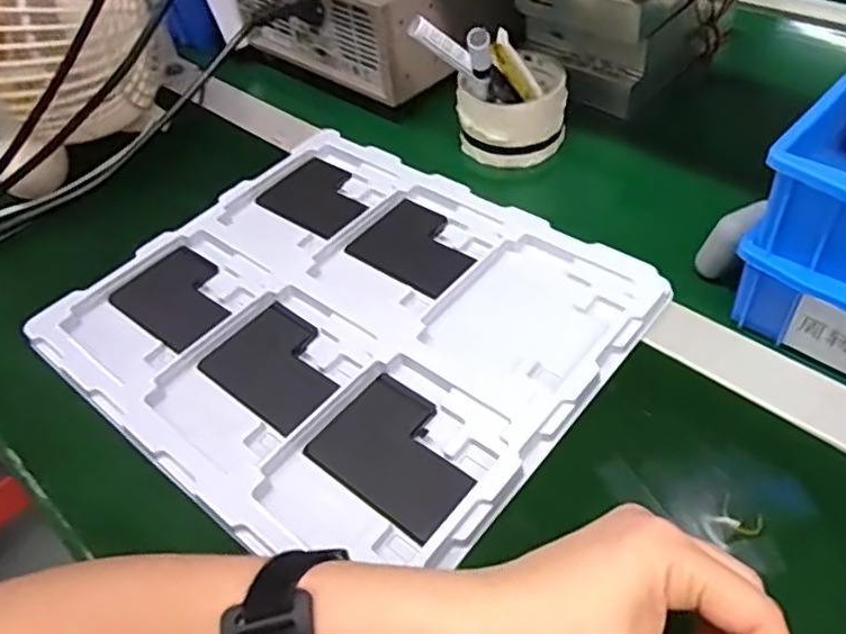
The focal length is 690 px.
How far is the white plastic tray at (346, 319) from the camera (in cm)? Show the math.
Endpoints: (147, 241), (493, 522)
Real size ≈ 28.2 cm
Apparent size = √((493 − 147)² + (522 − 241)²) = 446 px
Distance = focal length × real size / apparent size = 690 × 28.2 / 446 = 43.6 cm
